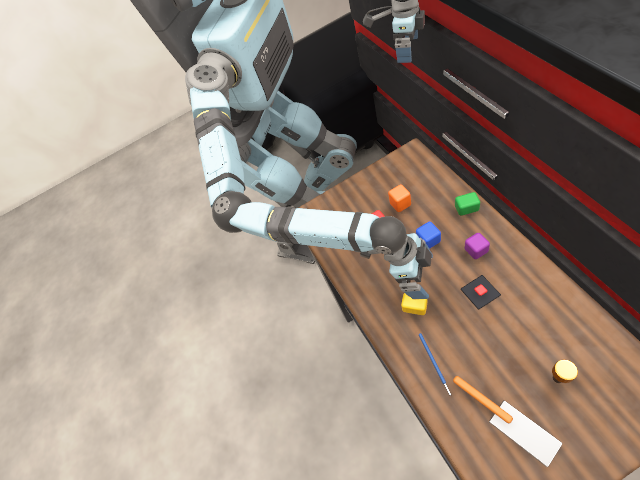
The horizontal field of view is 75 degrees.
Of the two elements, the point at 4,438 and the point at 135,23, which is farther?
the point at 135,23

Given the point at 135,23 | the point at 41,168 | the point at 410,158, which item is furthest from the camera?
the point at 41,168

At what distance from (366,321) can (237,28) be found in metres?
0.88

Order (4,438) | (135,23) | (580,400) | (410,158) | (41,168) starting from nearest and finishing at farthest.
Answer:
(580,400) < (410,158) < (4,438) < (135,23) < (41,168)

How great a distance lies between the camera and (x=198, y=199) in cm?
269.9

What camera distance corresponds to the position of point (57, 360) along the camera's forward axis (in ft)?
7.56

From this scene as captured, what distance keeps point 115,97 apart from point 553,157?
109.40 inches

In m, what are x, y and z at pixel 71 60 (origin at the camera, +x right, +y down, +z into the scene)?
(-1.556, -1.124, 2.613)

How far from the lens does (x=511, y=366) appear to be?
37.43 inches

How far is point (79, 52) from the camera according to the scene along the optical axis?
260.4cm

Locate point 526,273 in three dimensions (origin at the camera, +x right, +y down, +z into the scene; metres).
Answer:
(0.522, 0.085, 1.055)

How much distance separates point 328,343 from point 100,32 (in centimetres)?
233.9

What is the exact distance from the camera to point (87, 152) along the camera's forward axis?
306.9cm

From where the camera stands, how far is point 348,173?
251.6 centimetres

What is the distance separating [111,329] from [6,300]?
877 millimetres

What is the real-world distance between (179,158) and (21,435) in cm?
185.4

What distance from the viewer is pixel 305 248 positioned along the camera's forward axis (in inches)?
88.87

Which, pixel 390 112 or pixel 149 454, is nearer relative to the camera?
pixel 149 454

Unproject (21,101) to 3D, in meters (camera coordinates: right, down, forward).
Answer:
(-1.888, -0.876, 2.639)

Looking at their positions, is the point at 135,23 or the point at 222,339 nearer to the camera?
the point at 222,339

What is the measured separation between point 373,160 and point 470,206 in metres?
1.43

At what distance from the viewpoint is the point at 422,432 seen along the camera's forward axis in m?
1.70

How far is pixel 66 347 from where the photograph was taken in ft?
7.66
